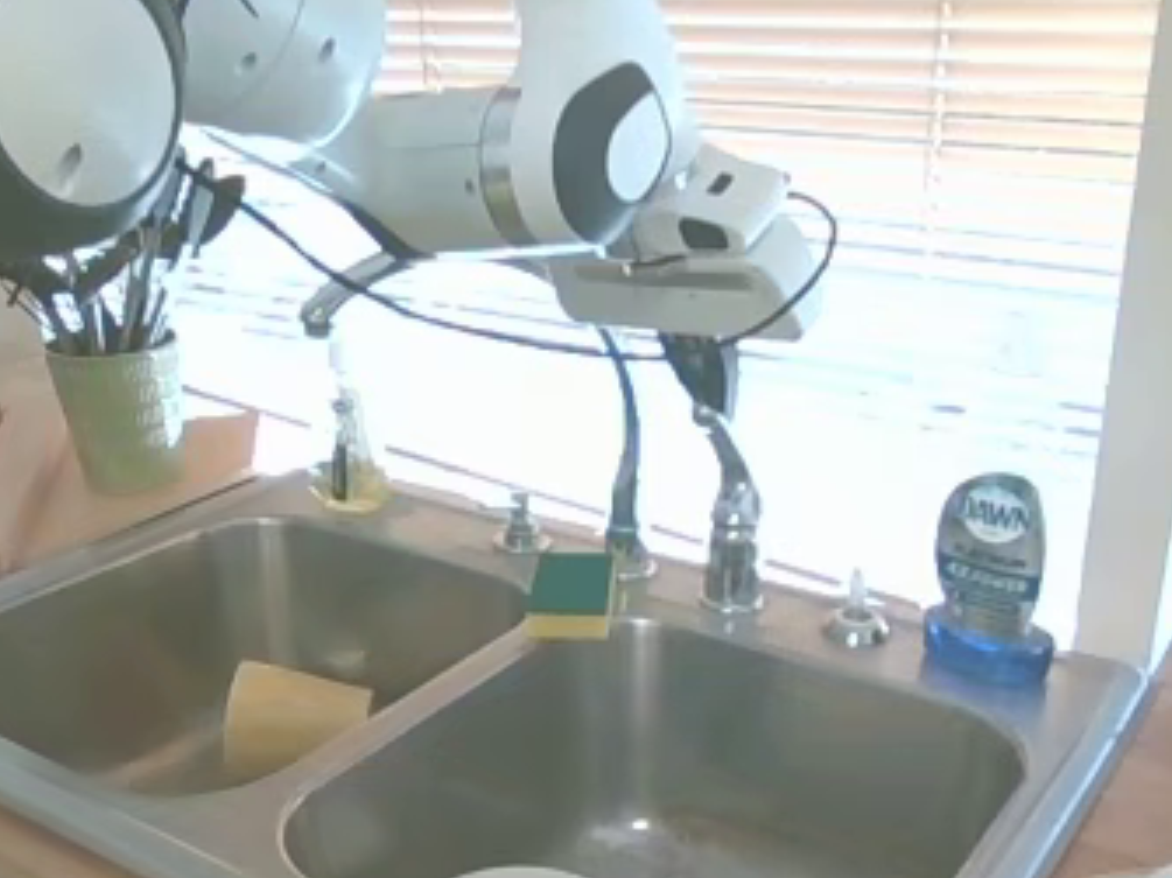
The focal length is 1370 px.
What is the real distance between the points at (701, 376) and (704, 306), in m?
0.075
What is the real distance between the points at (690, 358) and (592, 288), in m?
0.083
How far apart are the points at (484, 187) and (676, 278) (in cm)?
18.7
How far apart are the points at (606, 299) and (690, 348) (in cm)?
6.7
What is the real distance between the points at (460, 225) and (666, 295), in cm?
18.5
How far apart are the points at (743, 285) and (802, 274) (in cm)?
3.7
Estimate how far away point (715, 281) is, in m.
0.874
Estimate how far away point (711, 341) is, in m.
0.925
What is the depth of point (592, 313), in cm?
96.2
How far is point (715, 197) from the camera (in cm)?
83.0
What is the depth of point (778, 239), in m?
0.839
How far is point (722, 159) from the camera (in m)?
0.852
